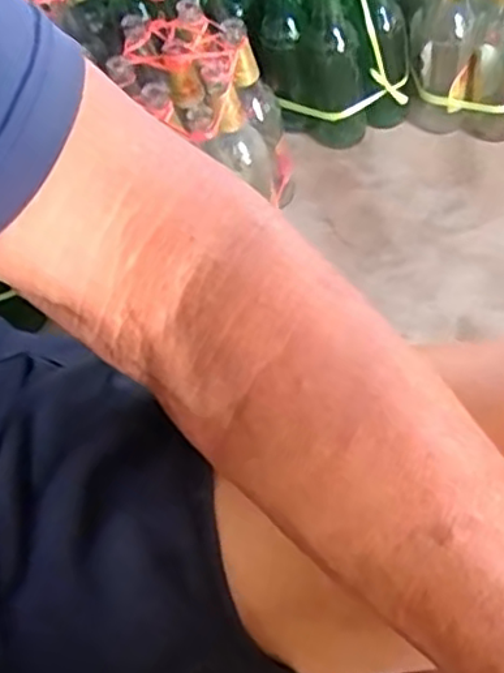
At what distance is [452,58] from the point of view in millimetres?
970

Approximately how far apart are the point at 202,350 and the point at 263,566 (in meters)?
0.117

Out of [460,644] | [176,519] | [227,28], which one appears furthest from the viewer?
[227,28]

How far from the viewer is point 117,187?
0.237m

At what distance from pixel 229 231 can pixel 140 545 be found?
15.7cm

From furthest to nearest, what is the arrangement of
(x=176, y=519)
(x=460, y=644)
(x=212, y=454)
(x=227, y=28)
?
(x=227, y=28), (x=176, y=519), (x=212, y=454), (x=460, y=644)

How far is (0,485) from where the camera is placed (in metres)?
0.366

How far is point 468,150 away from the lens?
1.033 m

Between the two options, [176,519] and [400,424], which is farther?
[176,519]

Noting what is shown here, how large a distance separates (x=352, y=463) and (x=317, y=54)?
0.842 meters

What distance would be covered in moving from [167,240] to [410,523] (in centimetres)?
11.2

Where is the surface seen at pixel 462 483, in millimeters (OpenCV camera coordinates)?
(60, 42, 212)

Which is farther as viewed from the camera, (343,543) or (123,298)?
(123,298)

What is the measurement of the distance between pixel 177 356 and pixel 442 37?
2.691 feet

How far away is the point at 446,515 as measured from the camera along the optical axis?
0.678 ft

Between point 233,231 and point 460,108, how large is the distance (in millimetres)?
861

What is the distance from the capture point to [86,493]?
1.131 ft

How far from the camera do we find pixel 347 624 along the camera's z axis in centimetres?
31.7

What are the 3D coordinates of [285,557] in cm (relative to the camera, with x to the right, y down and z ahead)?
(1.4, 9.0, 30.9)

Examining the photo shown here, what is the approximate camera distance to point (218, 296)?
0.236 metres

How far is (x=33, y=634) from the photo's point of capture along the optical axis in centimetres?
35.6

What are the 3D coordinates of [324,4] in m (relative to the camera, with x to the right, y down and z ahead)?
(0.093, -0.421, 0.950)

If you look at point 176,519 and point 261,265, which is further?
point 176,519
